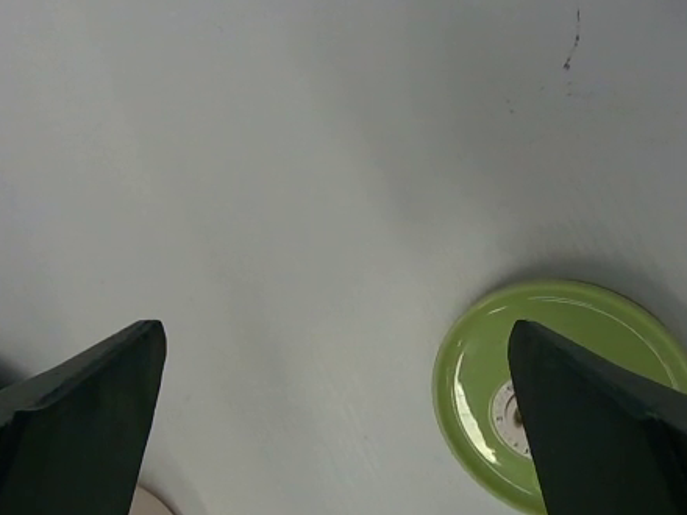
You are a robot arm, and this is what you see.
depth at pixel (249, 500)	16 inches.
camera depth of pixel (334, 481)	14 inches.
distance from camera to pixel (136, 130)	14 inches.
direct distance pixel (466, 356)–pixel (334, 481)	5 inches.
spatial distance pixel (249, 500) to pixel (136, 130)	10 inches.
